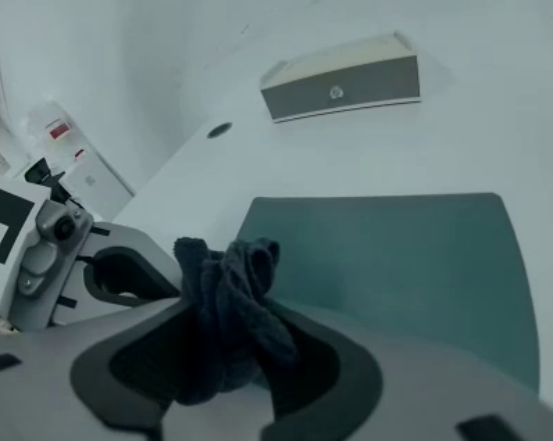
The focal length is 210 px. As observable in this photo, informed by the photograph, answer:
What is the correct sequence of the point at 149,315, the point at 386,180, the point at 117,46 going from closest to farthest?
the point at 149,315 < the point at 386,180 < the point at 117,46

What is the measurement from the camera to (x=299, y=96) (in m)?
0.297

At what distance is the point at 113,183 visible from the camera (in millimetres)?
1075

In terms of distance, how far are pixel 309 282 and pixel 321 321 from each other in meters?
0.052

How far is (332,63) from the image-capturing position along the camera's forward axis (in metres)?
0.265

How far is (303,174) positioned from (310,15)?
0.308m

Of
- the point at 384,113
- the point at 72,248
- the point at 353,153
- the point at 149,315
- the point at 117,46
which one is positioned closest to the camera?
the point at 149,315

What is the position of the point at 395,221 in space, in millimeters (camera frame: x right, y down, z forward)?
(83, 2, 144)

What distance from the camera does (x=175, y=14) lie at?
0.302 m

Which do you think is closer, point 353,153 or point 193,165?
point 353,153

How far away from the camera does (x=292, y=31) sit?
307 millimetres

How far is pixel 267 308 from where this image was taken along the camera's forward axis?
0.097 metres

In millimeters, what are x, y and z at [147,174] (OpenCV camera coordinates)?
(-648, -231, 916)

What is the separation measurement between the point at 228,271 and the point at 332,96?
0.972ft

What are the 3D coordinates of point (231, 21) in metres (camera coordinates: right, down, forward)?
(-0.070, -0.401, 0.309)

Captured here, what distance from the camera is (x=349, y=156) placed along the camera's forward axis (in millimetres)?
225

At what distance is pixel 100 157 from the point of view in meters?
0.969

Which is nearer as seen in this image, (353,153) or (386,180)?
(386,180)

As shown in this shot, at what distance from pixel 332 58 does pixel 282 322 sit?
35.8 centimetres

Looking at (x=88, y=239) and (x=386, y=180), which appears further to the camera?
(x=386, y=180)

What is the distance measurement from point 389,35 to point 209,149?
389 millimetres

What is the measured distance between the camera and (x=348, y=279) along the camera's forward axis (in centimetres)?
13.0

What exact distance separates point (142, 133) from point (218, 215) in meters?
0.726
